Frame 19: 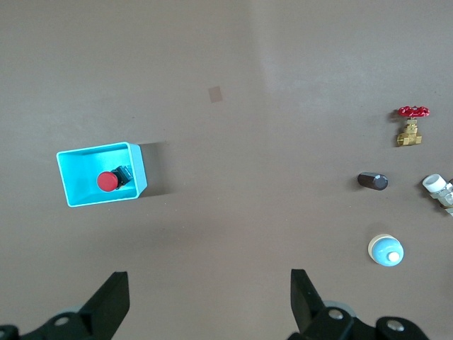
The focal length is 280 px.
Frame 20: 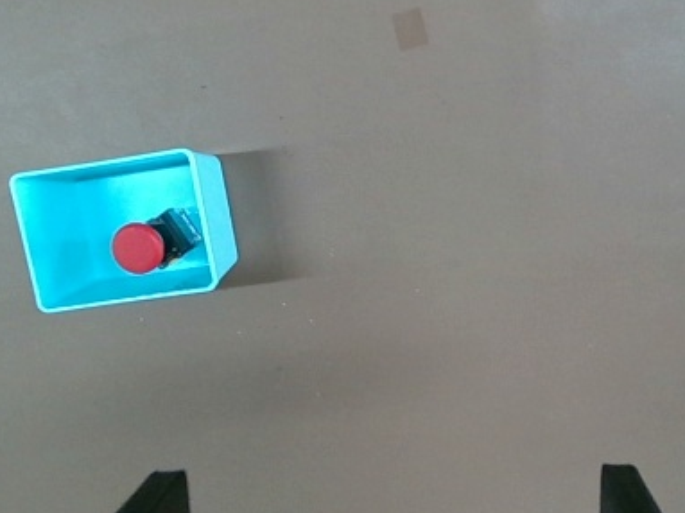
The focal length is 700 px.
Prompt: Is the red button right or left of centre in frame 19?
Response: Left.

